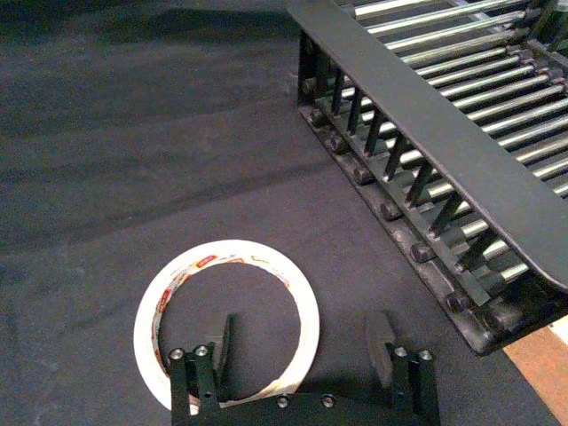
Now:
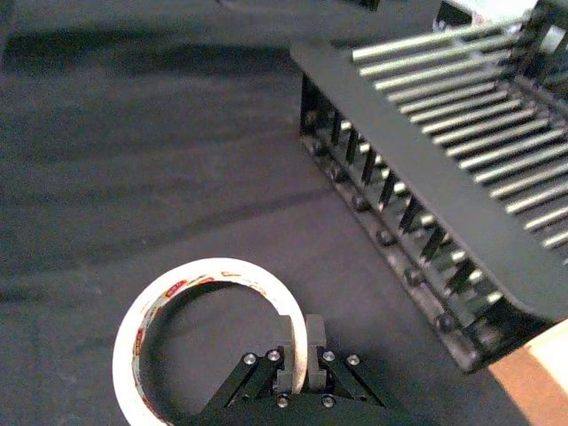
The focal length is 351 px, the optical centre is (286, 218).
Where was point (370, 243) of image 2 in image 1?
[374, 218]
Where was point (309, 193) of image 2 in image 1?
[308, 165]
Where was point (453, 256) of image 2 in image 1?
[465, 231]
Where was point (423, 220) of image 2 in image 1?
[432, 193]
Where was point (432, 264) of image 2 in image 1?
[442, 240]
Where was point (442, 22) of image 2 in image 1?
out of view
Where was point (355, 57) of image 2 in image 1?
[358, 14]
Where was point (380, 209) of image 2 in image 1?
[385, 182]
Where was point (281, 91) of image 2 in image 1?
[277, 59]
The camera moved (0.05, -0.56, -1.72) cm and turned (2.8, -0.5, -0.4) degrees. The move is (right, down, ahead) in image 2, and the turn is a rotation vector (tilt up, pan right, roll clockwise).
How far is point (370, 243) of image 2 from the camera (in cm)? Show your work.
Same point in image 1: (374, 218)
Lens distortion: small
Without the rotation = (374, 218) rotated by (-2.8, 0.5, 0.4) degrees = (377, 236)
Disparity in x = 377 - 370 = 7 px, too small to triangulate
Depth by eye ~ 23.7 cm
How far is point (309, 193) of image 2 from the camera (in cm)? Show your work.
Same point in image 1: (308, 165)
Lens distortion: small
Without the rotation = (308, 165) rotated by (-2.8, 0.5, 0.4) degrees = (311, 183)
Disparity in y = 183 - 193 = -10 px
Pixels from centre = 183 - 218 = -35 px
Depth = (focal length * move down - pixels from centre * move ahead) / disparity = (351 * (-0.56) - (-35) * (-1.72)) / (-10) = (-196.56 - 60.2) / (-10) = -256.76 / (-10) = 25.7 cm
